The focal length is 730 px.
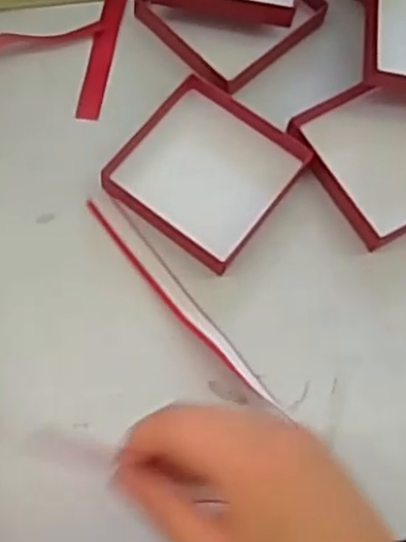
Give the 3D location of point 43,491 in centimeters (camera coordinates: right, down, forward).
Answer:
(-8.3, 11.3, 38.5)

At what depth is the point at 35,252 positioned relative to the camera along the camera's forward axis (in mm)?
422

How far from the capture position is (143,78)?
0.47m

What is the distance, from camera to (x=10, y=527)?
377 mm

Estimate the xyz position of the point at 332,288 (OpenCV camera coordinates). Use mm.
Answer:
(74, 9, 432)

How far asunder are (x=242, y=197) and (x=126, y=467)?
178 millimetres

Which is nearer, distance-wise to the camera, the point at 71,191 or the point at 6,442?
the point at 6,442

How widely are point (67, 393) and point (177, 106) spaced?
185 mm

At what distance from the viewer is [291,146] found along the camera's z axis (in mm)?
439

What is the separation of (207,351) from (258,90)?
0.17m

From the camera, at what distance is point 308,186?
450 millimetres

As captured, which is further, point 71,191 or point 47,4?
point 47,4

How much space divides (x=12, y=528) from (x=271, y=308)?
180 mm

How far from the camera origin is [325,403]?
409 mm

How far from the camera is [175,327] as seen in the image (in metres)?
0.42

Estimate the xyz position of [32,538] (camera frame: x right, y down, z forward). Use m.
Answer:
(-0.086, 0.134, 0.378)

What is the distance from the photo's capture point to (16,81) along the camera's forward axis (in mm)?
463

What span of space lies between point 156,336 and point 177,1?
217 millimetres

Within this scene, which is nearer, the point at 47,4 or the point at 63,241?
the point at 63,241

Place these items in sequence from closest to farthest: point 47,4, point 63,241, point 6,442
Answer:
point 6,442 < point 63,241 < point 47,4

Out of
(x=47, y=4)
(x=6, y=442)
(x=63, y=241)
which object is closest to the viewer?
(x=6, y=442)

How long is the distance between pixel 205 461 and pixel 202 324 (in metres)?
0.14

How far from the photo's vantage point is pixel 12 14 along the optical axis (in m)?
0.48
